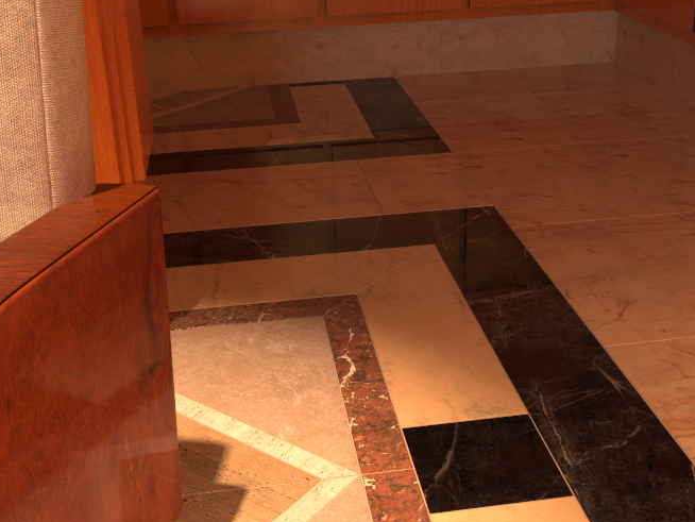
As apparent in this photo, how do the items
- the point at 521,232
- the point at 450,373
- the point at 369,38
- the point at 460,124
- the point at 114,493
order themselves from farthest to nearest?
the point at 369,38 → the point at 460,124 → the point at 521,232 → the point at 450,373 → the point at 114,493

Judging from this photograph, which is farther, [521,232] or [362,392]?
[521,232]

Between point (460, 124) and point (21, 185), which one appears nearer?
point (21, 185)

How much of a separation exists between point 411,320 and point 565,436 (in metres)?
0.51

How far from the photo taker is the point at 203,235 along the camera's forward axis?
8.57 ft

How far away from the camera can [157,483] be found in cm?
140

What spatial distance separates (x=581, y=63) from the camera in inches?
168

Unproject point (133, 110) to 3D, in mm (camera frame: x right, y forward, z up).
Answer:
(-429, 1876, 302)

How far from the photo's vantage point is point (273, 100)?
387 cm

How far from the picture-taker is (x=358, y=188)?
2.90 meters

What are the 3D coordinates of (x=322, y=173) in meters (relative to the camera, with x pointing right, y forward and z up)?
(-0.08, 3.04, 0.28)

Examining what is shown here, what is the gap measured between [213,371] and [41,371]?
36.6 inches

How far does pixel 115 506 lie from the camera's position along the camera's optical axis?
1255 mm

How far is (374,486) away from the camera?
1.61 metres

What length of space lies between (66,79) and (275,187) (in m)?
1.71

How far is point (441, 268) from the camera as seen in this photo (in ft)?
7.77

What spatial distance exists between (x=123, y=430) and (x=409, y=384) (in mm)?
756

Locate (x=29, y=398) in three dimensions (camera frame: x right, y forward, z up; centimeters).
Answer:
(-34, 102, -15)

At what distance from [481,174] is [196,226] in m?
0.93

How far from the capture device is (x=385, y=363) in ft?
6.46

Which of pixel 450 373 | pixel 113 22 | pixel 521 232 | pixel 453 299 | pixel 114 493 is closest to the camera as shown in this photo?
pixel 114 493

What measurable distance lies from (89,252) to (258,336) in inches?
38.5

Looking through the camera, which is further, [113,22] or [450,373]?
[450,373]
